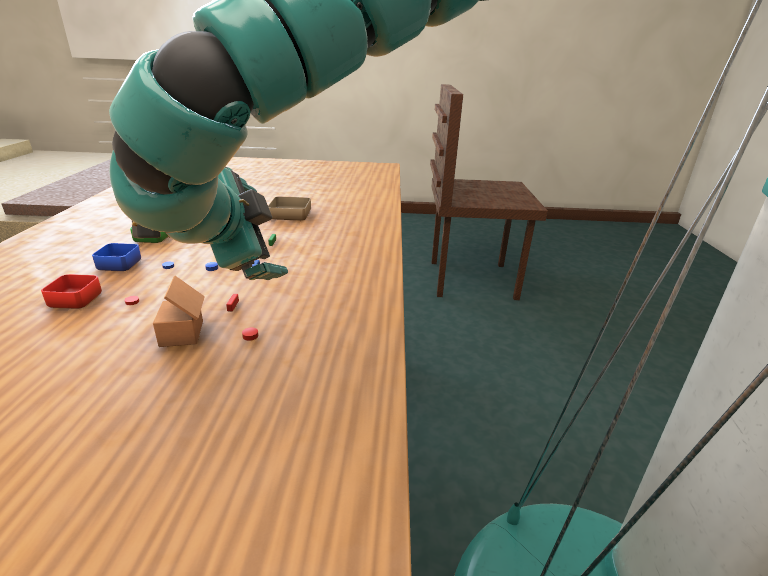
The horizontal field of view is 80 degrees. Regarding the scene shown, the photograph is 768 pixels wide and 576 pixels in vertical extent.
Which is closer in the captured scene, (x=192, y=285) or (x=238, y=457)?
(x=238, y=457)

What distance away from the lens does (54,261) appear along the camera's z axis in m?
0.84

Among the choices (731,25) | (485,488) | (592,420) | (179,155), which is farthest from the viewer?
(731,25)

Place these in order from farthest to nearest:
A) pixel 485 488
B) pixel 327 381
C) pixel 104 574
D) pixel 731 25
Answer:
pixel 731 25 → pixel 485 488 → pixel 327 381 → pixel 104 574

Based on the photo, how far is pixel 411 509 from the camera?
128.4 centimetres

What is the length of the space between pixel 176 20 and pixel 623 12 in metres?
2.85

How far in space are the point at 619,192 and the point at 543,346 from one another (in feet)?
6.77

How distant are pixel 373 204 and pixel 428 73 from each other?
2302 mm

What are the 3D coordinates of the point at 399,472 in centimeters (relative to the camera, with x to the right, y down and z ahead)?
(1.5, 18.3, 45.2)

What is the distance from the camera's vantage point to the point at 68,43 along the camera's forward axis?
3.07 meters

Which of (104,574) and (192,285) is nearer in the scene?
(104,574)

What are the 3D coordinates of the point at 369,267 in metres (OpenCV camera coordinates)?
(-0.027, -0.039, 0.861)

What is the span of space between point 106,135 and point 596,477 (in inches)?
147.20

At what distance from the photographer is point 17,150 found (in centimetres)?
288.6

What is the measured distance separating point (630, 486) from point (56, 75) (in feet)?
13.39

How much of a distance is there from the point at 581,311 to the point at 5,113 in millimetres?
4103

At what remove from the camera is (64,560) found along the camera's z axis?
1.200 ft

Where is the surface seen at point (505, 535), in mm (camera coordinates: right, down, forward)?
(270, 550, 1013)

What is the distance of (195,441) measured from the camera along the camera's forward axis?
18.80 inches

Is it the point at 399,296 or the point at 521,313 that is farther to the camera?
the point at 521,313

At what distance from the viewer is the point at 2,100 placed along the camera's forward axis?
3254 mm

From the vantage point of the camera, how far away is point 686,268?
0.52 meters

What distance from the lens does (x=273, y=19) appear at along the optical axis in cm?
31.3
